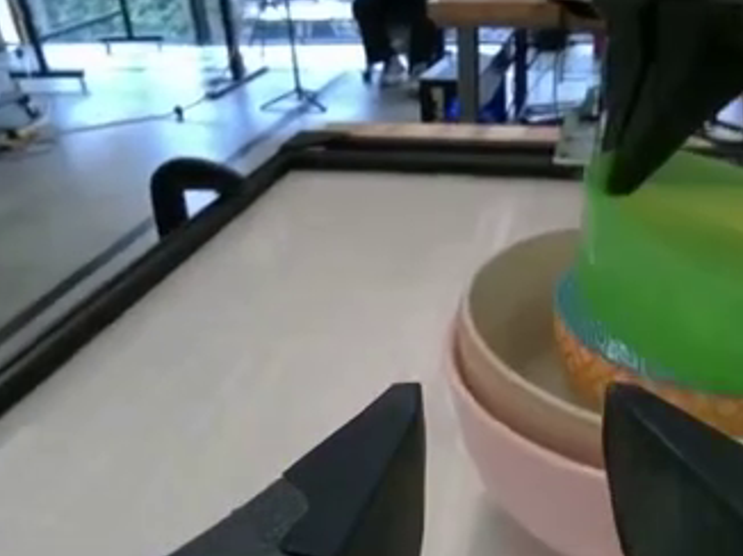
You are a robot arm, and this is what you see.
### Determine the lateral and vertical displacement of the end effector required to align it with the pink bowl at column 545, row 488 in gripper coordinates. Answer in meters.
0.025 meters to the right, 0.095 meters down

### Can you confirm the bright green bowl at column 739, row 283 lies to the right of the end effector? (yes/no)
yes

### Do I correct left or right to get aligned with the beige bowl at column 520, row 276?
right

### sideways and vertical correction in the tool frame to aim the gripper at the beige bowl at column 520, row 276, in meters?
0.022 meters to the right, 0.047 meters down

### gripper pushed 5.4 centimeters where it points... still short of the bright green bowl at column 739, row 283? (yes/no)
yes

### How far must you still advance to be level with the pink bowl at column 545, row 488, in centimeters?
12.1 centimeters

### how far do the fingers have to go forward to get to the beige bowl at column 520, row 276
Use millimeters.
210 millimeters

